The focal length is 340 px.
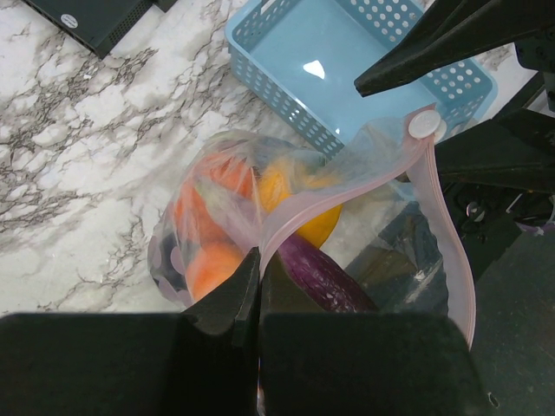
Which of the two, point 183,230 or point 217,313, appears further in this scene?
point 183,230

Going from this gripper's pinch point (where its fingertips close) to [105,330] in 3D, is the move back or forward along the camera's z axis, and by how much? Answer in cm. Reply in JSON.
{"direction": "back", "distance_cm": 11.7}

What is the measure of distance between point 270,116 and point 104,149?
0.699 feet

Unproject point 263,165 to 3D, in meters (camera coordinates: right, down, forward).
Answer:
(-0.013, -0.034, 0.248)

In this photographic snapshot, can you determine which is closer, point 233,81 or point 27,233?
point 27,233

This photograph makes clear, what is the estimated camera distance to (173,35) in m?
0.440

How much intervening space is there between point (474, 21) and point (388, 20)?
389 millimetres

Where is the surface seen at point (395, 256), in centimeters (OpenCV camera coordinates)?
(16.0, 6.1, 47.4)

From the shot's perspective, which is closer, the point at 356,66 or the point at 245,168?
the point at 245,168

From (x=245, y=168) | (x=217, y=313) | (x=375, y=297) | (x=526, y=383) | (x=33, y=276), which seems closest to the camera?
(x=217, y=313)

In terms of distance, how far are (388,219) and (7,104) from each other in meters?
0.498

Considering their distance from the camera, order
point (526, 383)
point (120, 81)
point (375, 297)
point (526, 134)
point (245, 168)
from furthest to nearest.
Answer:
point (526, 383), point (375, 297), point (120, 81), point (245, 168), point (526, 134)

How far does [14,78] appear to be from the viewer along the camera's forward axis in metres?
0.398

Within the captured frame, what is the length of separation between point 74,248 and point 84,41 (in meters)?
0.243

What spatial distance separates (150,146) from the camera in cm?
42.2

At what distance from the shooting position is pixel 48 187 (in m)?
0.394

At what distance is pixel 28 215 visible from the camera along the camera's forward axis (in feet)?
1.271

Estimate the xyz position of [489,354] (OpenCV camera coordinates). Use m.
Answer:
(0.303, 0.207, 0.487)

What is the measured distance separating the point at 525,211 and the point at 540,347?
0.206 m

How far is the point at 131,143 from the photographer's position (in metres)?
0.417

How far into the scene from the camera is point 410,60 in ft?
0.478

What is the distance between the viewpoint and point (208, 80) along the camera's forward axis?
44.4 centimetres

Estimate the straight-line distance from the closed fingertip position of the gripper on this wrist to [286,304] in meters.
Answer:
0.066

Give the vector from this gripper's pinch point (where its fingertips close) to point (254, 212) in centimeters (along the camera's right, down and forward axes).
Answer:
(-1.1, -1.9, 7.8)

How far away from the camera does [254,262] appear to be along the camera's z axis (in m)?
0.122

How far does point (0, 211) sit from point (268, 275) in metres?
0.418

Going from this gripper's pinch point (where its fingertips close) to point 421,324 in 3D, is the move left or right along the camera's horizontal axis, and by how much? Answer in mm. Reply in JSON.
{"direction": "right", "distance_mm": 20}
